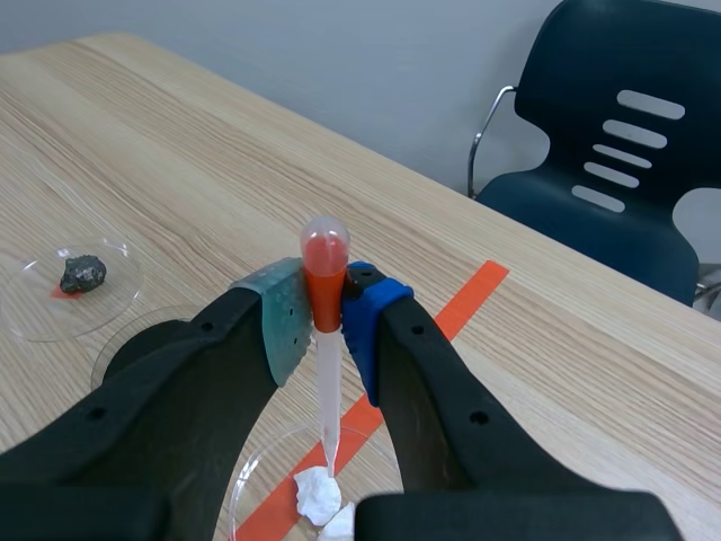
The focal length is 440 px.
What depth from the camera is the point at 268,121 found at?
1.654 feet

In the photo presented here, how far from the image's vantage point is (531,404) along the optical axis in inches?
10.81

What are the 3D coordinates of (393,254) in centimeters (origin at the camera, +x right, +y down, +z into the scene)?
(2.1, -1.2, 36.1)

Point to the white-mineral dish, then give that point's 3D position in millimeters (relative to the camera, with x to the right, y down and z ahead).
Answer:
(242, 495), at (-65, 118, 228)

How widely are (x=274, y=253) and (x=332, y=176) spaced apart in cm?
11.9

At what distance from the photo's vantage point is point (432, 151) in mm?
1077

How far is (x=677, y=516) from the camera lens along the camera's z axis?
0.23m

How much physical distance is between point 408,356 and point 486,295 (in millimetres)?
272

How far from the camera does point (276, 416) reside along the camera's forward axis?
259 mm

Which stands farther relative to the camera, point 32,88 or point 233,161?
point 32,88

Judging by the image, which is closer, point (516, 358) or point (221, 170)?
point (516, 358)

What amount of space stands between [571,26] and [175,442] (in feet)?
2.89

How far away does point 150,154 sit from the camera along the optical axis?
44.2cm

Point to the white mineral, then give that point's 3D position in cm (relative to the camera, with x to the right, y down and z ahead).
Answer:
[319,493], at (-2.4, 11.2, 21.9)

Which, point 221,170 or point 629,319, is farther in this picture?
point 221,170

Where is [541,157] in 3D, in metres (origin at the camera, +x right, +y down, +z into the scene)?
(0.406, -0.260, 1.026)

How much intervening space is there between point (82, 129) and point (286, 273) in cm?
49.2

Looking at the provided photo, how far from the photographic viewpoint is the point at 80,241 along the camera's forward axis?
35.0 cm

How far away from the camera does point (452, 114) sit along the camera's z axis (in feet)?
3.28
